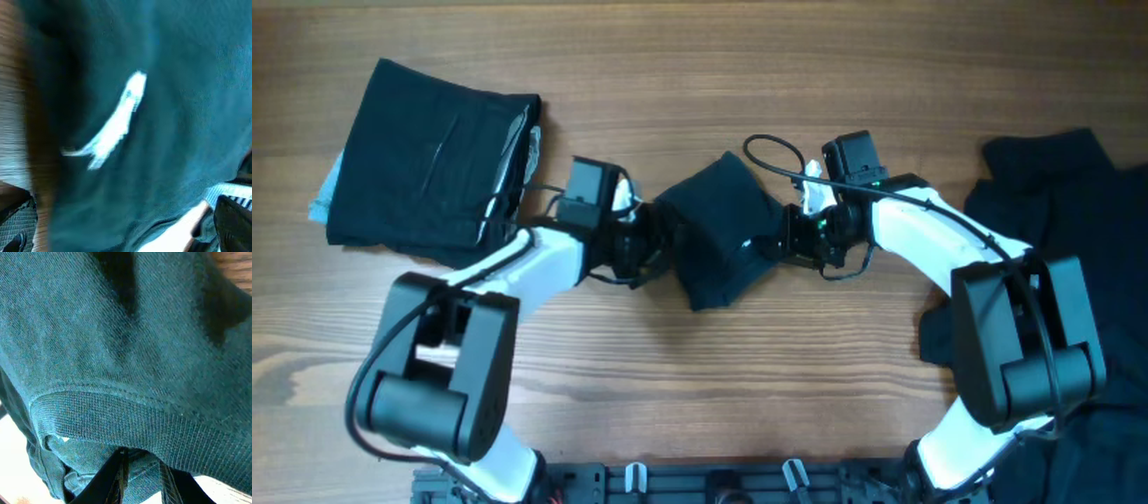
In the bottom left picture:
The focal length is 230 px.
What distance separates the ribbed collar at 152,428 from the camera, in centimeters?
7
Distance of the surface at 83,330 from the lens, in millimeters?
74
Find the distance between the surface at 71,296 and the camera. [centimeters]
7
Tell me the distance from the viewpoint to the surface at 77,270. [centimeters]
7
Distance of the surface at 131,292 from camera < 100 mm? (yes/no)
yes
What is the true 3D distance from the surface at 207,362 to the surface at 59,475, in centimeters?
11
